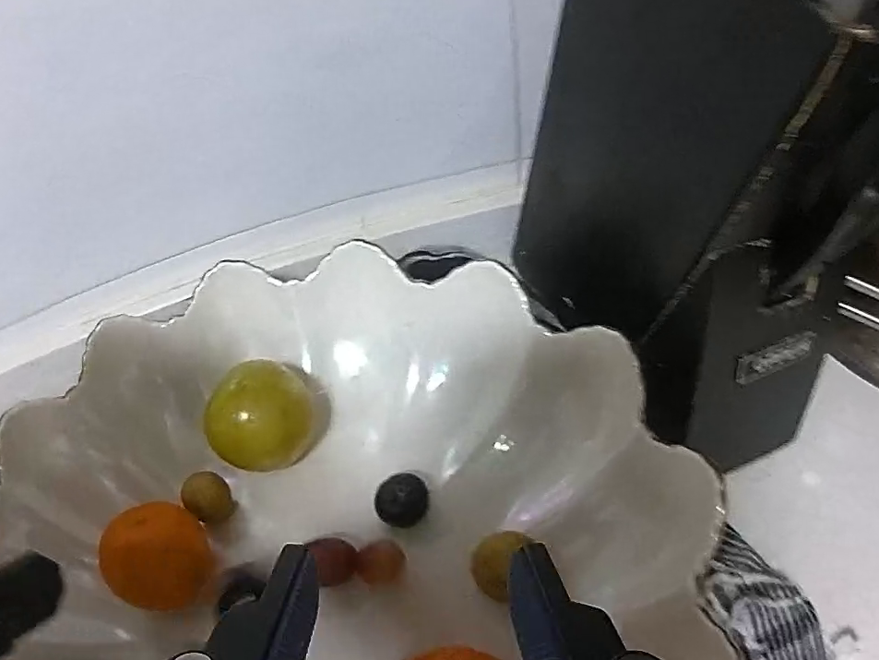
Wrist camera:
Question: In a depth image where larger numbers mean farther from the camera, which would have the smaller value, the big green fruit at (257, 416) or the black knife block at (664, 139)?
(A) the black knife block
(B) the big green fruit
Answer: A

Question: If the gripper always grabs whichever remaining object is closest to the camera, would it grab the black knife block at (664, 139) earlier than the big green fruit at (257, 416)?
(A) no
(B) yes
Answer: B

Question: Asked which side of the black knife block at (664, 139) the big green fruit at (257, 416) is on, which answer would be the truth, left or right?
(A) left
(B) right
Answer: A

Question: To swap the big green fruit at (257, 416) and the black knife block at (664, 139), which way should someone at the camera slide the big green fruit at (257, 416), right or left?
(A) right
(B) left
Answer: A

